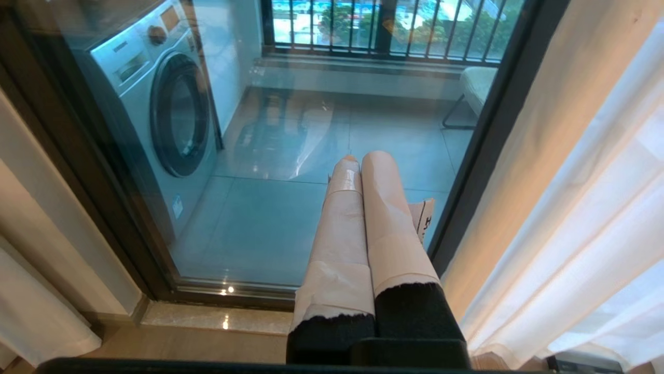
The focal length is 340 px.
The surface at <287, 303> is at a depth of 1232 mm.
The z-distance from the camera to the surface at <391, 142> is 757 mm.
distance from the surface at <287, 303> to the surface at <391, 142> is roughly 772 mm
